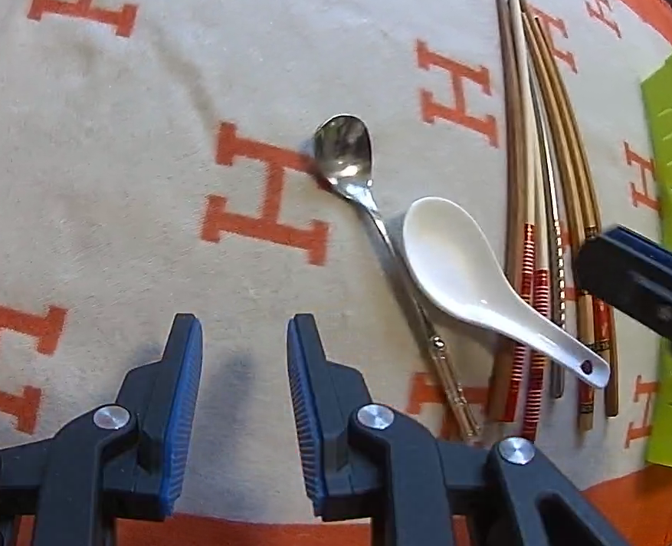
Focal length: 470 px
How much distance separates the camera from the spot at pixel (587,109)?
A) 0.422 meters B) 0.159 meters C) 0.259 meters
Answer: C) 0.259 meters
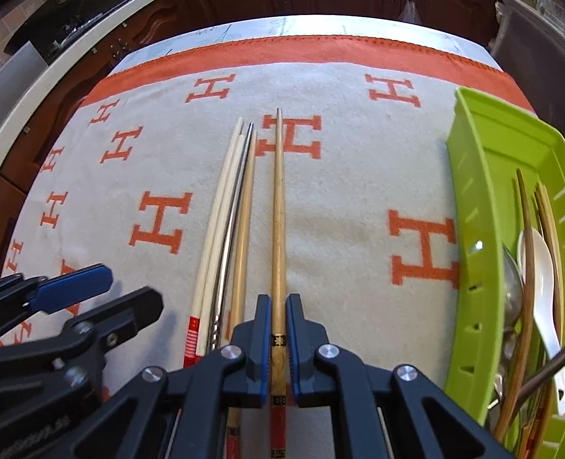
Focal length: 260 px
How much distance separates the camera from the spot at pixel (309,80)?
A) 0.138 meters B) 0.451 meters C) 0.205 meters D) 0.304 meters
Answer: C) 0.205 meters
